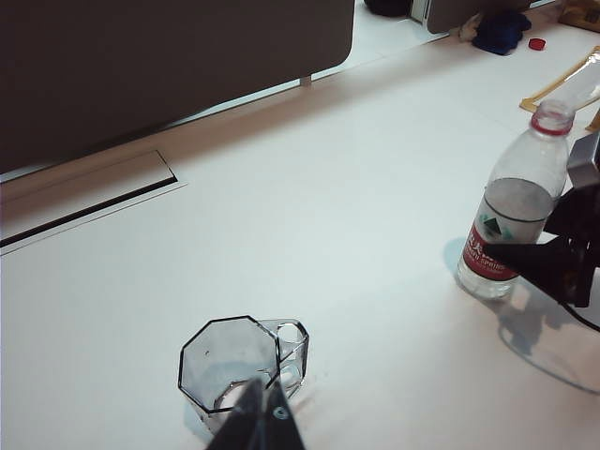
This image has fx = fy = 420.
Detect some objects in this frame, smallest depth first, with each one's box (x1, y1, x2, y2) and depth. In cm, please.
clear glass mug: [178, 316, 308, 434], 38.7 cm
black desk divider panel: [0, 0, 354, 172], 59.1 cm
dark blue cloth: [472, 11, 532, 55], 92.2 cm
red bottle cap: [529, 38, 546, 51], 92.6 cm

